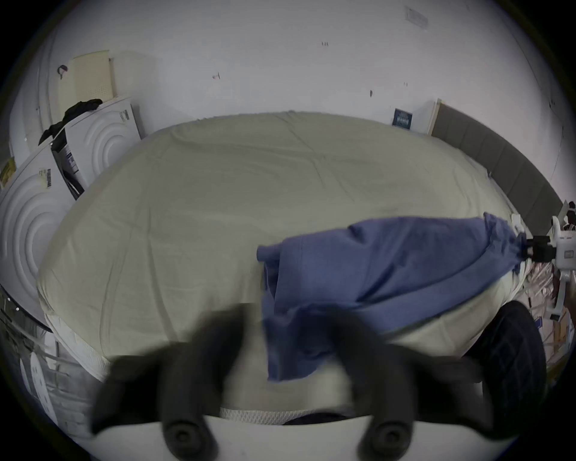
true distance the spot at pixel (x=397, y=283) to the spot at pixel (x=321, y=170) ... 25 cm.
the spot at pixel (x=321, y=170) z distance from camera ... 33 cm.
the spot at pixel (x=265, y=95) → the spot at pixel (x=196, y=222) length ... 100 cm.
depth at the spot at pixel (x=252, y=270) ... 18 cm.
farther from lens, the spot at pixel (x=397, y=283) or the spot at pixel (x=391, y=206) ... The spot at pixel (x=391, y=206).
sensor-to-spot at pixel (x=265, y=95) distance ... 82 cm.
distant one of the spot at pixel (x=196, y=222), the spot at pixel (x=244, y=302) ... The spot at pixel (x=196, y=222).
